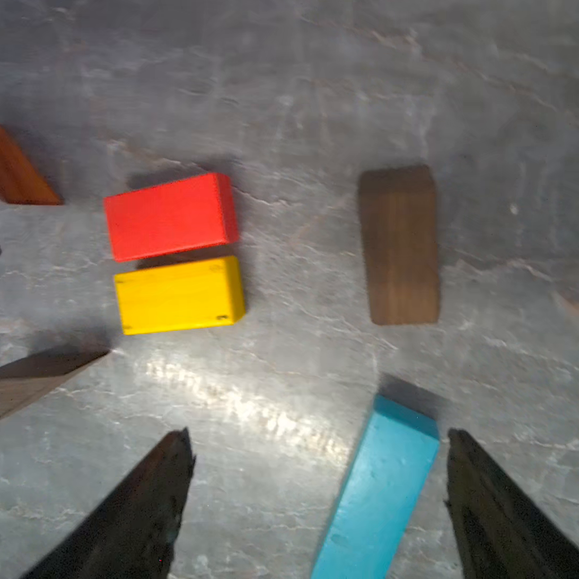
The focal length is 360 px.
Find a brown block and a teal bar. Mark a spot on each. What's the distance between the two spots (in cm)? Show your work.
Brown block: pixel (400, 245), depth ≈ 14.2 cm
Teal bar: pixel (385, 487), depth ≈ 15.2 cm
Offset in the image plane ≈ 9.6 cm
Depth offset = 15.2 − 14.2 = 1.0 cm
Distance = √(offset in the image plane² + depth offset²) = √(9.6² + 1.0²) = 9.7 cm
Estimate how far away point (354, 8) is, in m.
0.151
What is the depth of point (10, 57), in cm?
19.0
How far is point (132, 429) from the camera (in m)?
0.193
